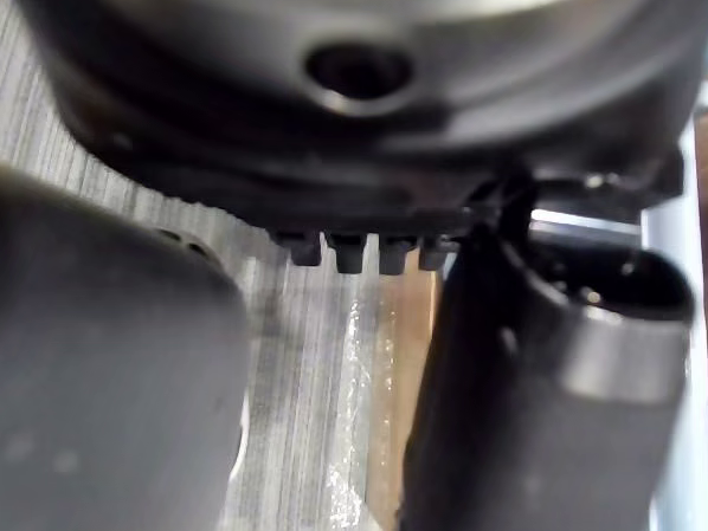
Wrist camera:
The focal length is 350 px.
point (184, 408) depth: 0.11 meters
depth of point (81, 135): 0.06 meters
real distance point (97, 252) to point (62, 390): 0.03 meters
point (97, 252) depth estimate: 0.10 meters
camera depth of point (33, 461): 0.08 meters
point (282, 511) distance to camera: 0.65 meters
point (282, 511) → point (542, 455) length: 0.75 meters
